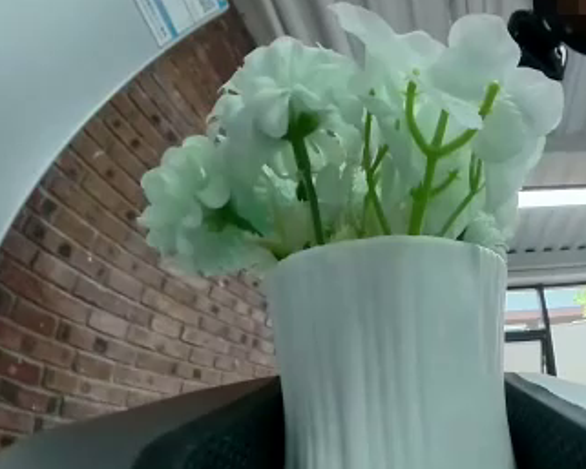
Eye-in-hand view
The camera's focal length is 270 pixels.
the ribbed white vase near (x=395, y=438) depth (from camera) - 62 millimetres.
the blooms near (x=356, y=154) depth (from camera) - 93 millimetres.
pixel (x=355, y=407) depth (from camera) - 68 millimetres.
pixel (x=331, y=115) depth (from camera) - 94 millimetres.
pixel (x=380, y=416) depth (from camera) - 65 millimetres.
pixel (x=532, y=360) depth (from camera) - 2212 millimetres.
